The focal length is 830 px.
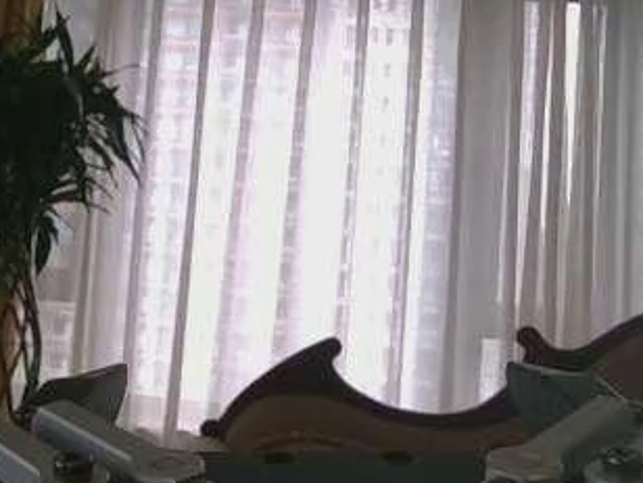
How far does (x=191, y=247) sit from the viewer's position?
2.469 meters

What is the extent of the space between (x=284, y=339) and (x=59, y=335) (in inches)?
26.88

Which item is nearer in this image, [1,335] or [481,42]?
[1,335]

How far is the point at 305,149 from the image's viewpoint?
2.470 meters

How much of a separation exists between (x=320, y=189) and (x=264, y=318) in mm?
422

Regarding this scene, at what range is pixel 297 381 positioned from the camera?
1.944 m

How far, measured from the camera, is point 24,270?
1893 millimetres

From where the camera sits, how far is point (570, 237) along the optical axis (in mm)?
2457

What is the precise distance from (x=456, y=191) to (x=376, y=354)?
536 mm

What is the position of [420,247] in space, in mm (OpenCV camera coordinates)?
(290, 15, 2461)

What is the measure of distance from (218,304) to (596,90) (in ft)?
4.255

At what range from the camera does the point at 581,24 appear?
2481mm

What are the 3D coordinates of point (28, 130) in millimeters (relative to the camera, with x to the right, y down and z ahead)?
(-658, -249, 1794)

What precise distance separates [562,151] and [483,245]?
36.6cm

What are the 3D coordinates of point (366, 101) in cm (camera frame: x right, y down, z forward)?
(13.3, -42.5, 247.4)

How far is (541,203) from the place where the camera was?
96.86 inches

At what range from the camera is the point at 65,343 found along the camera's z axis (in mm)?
2472

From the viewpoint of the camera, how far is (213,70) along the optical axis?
8.142 ft

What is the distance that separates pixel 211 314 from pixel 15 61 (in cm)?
99.3

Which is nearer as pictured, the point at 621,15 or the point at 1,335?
the point at 1,335

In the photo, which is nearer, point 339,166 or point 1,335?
point 1,335
